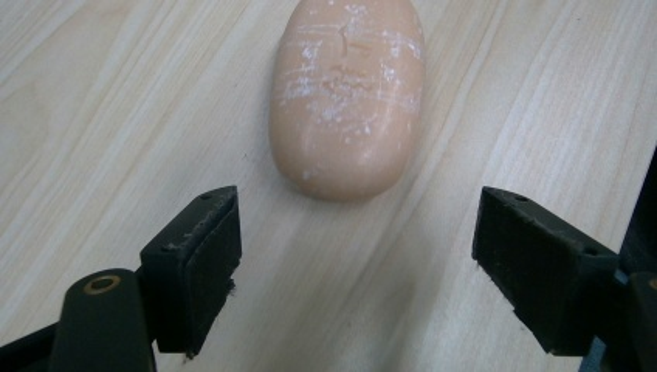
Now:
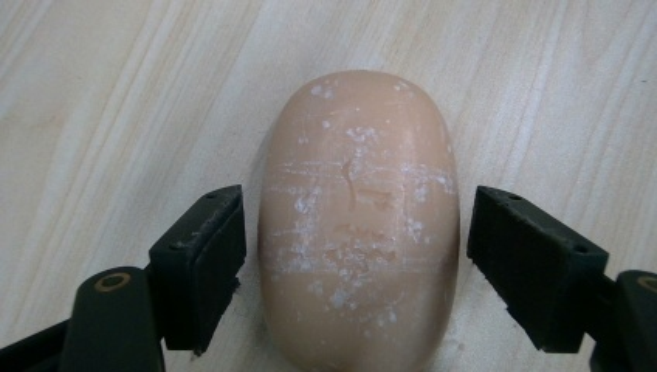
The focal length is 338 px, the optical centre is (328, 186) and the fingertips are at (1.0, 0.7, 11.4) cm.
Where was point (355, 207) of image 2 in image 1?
[346, 55]
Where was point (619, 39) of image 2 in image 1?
out of view
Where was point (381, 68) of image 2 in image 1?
out of view
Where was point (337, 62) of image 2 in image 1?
out of view
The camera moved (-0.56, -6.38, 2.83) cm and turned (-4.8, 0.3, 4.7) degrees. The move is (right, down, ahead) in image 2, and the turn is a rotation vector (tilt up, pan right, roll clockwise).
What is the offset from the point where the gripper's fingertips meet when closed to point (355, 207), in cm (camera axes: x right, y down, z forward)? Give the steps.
Match in image 1: (346, 55)
Lens distortion: small
Corrected for the turn = (346, 55) rotated by (4.8, -0.3, -4.7) degrees = (332, 20)
Parallax in y = 20 - 207 = -187 px
Pixels from centre = 20 - 186 = -166 px
Depth = (focal length * move down - pixels from centre * move ahead) / parallax = (338 * (-6.38) - (-166) * 2.83) / (-187) = (-2156.44 - (-469.78)) / (-187) = -1686.66 / (-187) = 9.0 cm
Right of the camera = (x - centre x) * depth / focal length = (355 - 328) * 9.0 / 338 = 0.7 cm
Down from the camera = (y - centre y) * depth / focal length = (207 - 186) * 9.0 / 338 = 0.6 cm
From the fingertips = (right, down, depth) - fingertips = (0.7, 0.6, 9.0) - (1.0, 0.7, 11.4) = (-0.3, -0.1, -2.4) cm
If I closed now, would that point be between the fingertips? yes
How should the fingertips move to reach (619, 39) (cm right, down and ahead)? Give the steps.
Match in image 1: out of view, so can't triangulate
Depth by eye ≈ 12.2 cm
Right of the camera = (x - centre x) * depth / focal length = (619 - 328) * 12.2 / 338 = 10.5 cm
Down from the camera = (y - centre y) * depth / focal length = (39 - 186) * 12.2 / 338 = -5.3 cm
From the fingertips = (right, down, depth) - fingertips = (10.5, -5.3, 12.2) - (1.0, 0.7, 11.4) = (9.5, -6.0, 0.8) cm
If I closed now, would that point be between the fingertips? no
